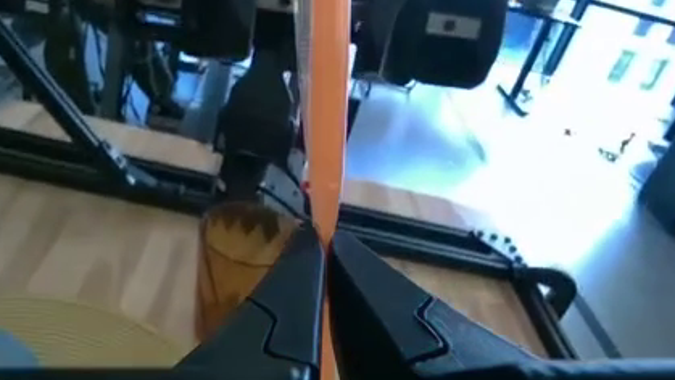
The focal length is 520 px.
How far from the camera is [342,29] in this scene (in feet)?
0.332

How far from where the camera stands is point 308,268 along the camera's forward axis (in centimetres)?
8.8

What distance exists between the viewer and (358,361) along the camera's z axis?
0.088 metres

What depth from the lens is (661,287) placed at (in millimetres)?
2608

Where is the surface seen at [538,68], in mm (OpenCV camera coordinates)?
(1690, -1035, 4585)

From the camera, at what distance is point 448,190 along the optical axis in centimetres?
287.7

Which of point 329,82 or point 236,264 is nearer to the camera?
point 329,82

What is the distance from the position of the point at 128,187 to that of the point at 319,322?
1.872ft

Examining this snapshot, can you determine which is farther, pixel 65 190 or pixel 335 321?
pixel 65 190

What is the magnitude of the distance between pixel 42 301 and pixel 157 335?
0.105 meters

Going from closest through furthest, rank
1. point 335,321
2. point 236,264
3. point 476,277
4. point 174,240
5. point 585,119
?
point 335,321 → point 236,264 → point 174,240 → point 476,277 → point 585,119

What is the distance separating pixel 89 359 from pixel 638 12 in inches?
188.00

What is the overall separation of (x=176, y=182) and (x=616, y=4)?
4476mm

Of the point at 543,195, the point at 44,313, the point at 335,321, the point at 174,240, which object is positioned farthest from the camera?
the point at 543,195

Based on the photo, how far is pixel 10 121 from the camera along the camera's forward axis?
64.2 cm

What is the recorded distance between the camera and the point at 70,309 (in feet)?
1.442

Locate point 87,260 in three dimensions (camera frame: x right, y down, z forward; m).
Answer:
(-0.248, 0.070, 0.500)

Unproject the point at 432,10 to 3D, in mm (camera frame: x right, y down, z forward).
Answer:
(43, -82, 242)

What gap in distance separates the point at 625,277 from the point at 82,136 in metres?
2.657

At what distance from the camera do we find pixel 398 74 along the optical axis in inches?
9.75

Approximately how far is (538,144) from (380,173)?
5.376ft

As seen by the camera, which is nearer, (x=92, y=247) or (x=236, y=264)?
(x=236, y=264)

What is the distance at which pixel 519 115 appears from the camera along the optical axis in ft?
14.357
